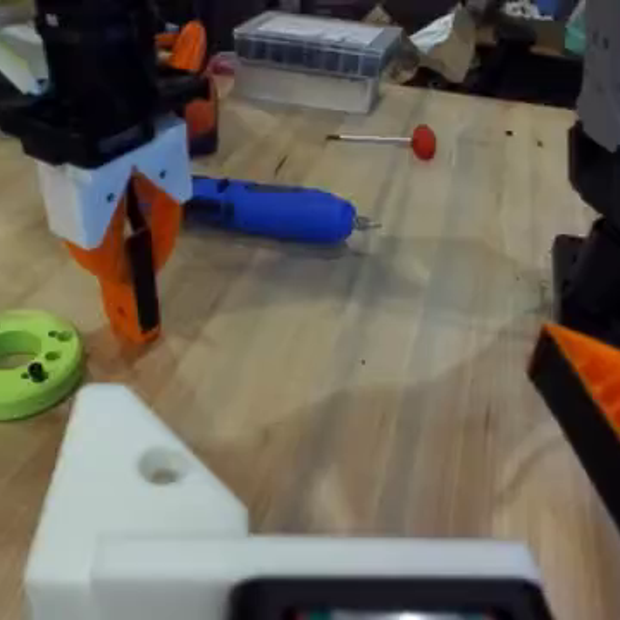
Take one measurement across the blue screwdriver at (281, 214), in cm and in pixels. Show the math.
Physical span ≈ 4.4 cm
Opposite edges: (279, 238), (284, 186)
Apparent span = √((284 − 279)² + (238 − 186)²) = 52 px
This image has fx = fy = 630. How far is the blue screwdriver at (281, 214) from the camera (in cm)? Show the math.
Distance from the camera = focal length × physical span ÷ apparent span = 630 × 4.4 ÷ 52 = 53.3 cm
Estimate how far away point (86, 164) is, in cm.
31.4
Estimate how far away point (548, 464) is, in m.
0.366
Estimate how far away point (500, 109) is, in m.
0.856
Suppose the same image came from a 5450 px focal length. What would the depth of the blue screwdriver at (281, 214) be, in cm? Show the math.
Distance from the camera = focal length × physical span ÷ apparent span = 5450 × 4.4 ÷ 52 = 461.2 cm
